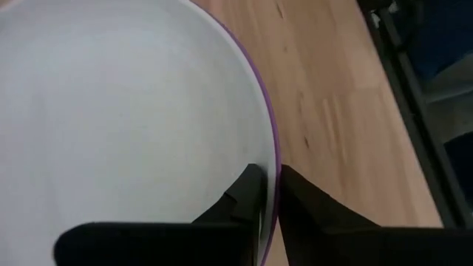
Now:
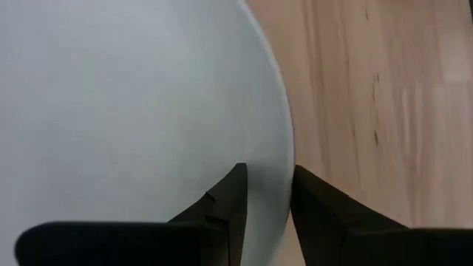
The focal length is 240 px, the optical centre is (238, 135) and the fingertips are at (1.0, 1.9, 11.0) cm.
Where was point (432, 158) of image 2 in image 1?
[356, 152]
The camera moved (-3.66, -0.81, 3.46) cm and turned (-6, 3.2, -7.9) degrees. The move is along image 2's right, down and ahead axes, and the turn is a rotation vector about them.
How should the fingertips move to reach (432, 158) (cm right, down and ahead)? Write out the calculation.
Same point in image 1: (356, 152)
Lens distortion: small
With the camera's turn undone = (356, 152) rotated by (6, -3.2, 7.9) degrees = (338, 141)
Disparity in x = 338 − 432 = -94 px
Pixels from centre = 338 − 238 = 100 px
Depth = (focal length × move right − pixels from centre × move ahead) ÷ disparity = (240 × (-3.66) − 100 × 3.46) ÷ (-94) = (-878.4 − 346) ÷ (-94) = -1224.4 ÷ (-94) = 13.0 cm
Right of the camera ≈ 10.7 cm
Down from the camera ≈ 1.3 cm
From the fingertips = (right, down, depth) − fingertips = (10.7, 1.3, 13.0) − (1.0, 1.9, 11.0) = (9.7, -0.6, 2.0) cm
Would closing now pinch that exact spot? no
